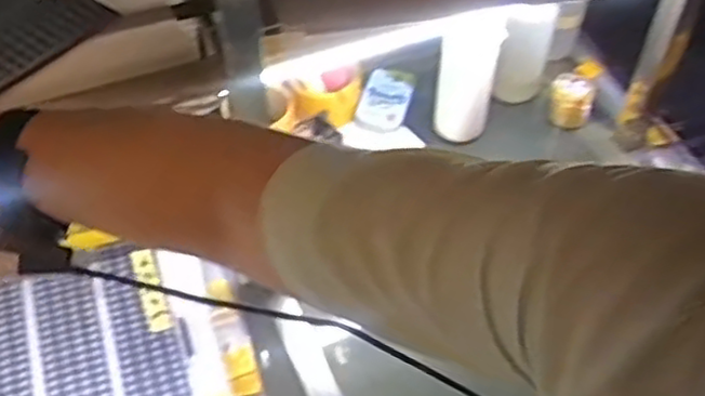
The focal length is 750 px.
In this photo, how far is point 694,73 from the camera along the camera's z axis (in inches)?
44.38

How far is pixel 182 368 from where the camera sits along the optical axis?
0.75 meters

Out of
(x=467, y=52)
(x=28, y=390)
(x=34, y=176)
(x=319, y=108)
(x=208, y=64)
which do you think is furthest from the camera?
(x=319, y=108)

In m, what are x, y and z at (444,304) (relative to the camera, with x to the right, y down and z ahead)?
(0.040, 0.046, 0.326)

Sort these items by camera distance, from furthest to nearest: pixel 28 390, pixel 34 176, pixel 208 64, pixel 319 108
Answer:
pixel 319 108 > pixel 28 390 > pixel 208 64 > pixel 34 176

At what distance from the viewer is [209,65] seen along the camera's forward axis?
583 millimetres

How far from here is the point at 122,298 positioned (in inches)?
31.57

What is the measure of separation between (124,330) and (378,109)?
43.8 centimetres

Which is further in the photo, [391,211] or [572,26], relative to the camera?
[572,26]

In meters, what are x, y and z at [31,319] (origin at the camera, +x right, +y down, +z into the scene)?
(-0.329, 0.125, 0.772)

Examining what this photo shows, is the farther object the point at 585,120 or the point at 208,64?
the point at 585,120

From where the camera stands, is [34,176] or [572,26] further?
[572,26]

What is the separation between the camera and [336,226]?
33.8 centimetres

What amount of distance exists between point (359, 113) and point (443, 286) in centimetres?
70.1

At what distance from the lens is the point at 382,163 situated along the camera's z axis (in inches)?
13.70

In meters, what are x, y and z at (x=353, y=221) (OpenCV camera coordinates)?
(0.000, 0.010, 0.334)

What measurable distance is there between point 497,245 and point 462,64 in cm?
63.6

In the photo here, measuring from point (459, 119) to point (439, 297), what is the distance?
0.67 metres

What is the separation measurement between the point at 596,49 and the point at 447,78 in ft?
1.13

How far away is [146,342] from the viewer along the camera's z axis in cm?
76.8

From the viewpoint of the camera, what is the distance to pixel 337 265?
338 mm

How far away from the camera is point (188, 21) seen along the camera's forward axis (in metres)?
0.64
